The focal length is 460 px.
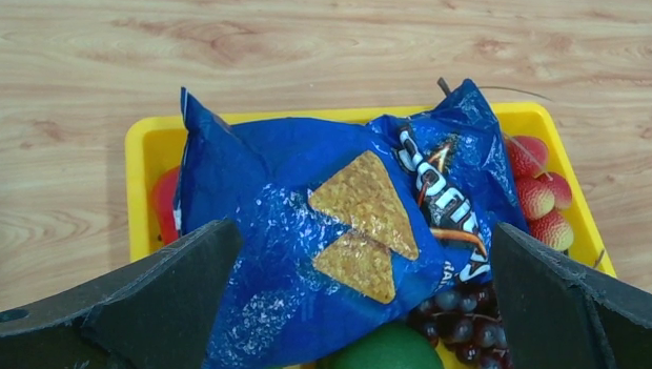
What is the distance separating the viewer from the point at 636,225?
1.560ft

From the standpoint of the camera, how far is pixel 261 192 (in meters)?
0.262

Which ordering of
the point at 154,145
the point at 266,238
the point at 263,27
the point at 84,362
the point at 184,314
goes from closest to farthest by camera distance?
the point at 84,362 < the point at 184,314 < the point at 266,238 < the point at 154,145 < the point at 263,27

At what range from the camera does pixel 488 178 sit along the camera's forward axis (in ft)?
1.138

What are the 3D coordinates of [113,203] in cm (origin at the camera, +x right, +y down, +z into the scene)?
(-16.4, 1.5, 36.5)

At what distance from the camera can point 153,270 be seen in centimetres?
10.1

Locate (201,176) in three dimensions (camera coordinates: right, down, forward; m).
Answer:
(-0.072, -0.005, 0.271)

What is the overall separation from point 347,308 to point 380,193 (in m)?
0.073

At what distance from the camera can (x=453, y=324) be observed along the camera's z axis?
328 mm

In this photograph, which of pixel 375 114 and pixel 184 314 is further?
pixel 375 114

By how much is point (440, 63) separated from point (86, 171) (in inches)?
14.34

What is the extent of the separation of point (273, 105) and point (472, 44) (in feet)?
0.851

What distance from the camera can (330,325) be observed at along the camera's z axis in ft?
0.901

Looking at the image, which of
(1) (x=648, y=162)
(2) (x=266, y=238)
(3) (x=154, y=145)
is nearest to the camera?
(2) (x=266, y=238)

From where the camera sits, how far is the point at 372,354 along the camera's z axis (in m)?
0.300

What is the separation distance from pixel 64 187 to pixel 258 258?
19.6cm

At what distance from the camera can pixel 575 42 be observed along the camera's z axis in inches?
22.53

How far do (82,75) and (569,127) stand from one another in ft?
1.656

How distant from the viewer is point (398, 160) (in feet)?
1.097

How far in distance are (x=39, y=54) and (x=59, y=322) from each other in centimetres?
40.8

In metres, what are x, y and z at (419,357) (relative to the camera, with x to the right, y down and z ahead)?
(0.063, 0.117, 0.304)

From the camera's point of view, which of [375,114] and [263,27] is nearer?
[375,114]

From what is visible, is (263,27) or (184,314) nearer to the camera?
(184,314)
